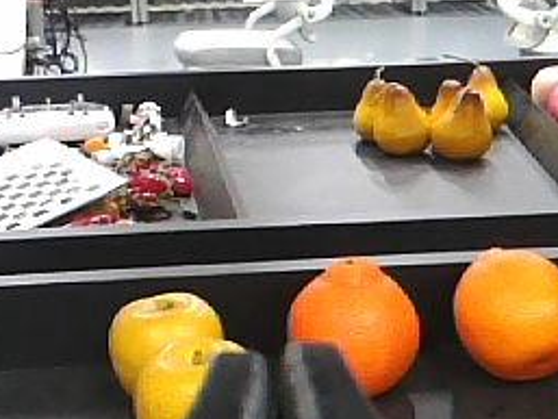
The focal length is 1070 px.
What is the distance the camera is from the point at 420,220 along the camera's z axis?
924 millimetres

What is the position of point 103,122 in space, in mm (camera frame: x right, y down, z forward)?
(-226, -111, 1371)

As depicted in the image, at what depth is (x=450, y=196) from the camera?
1.20 meters

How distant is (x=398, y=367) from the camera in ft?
2.44

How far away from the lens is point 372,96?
1.38m

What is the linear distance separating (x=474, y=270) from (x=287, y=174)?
52.0 cm

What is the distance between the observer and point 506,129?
1.46 metres

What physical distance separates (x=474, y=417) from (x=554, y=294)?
0.10m

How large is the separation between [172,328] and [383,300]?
0.14 meters

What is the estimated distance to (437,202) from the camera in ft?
3.85

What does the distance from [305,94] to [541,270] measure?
0.84 meters

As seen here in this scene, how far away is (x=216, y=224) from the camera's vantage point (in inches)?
36.20

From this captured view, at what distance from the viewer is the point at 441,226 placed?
36.50 inches

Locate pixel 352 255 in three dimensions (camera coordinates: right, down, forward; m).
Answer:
(0.064, 0.039, 0.925)

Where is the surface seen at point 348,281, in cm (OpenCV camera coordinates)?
(4.8, 5.0, 74.7)

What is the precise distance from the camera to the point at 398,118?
1.33 metres
